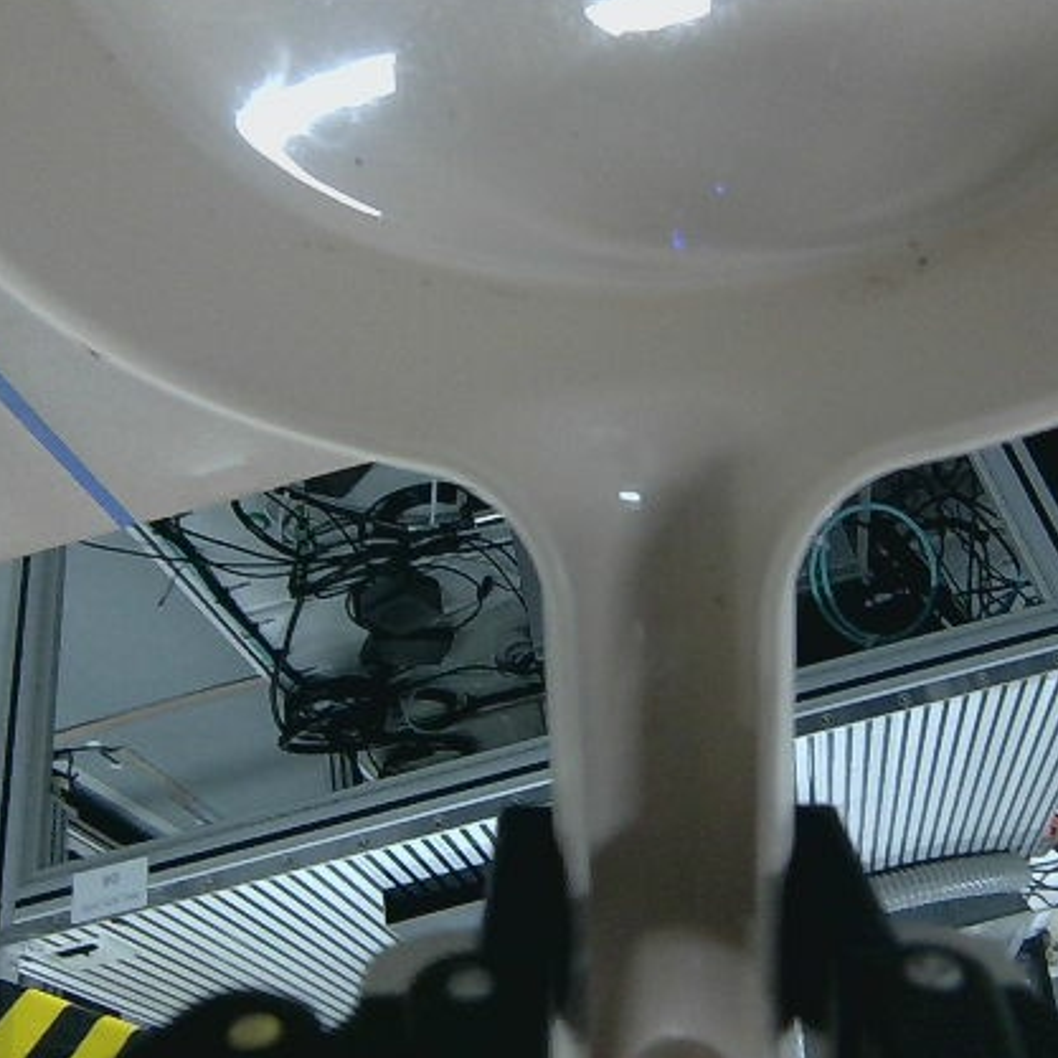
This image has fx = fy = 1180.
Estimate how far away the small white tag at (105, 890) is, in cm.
122.7
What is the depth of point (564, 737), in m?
0.140
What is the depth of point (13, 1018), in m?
1.159
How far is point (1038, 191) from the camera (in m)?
0.176
